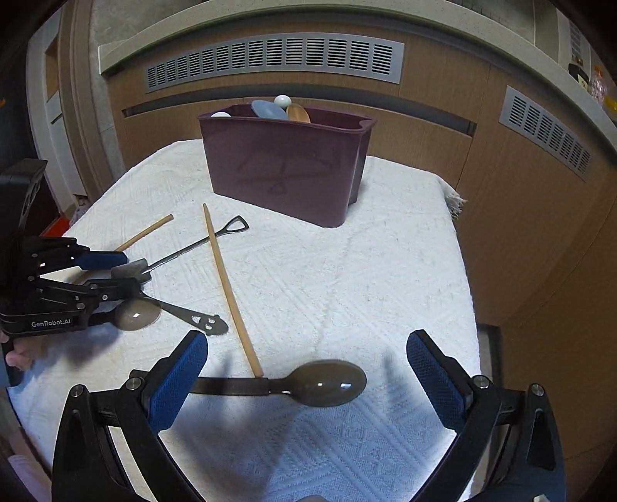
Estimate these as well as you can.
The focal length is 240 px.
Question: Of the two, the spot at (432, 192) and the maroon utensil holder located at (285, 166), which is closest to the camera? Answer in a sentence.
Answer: The maroon utensil holder located at (285, 166) sits closer.

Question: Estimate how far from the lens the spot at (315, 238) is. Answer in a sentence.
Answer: The spot at (315, 238) sits about 23.2 centimeters away.

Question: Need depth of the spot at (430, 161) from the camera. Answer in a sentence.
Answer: It's 36.8 centimeters away.

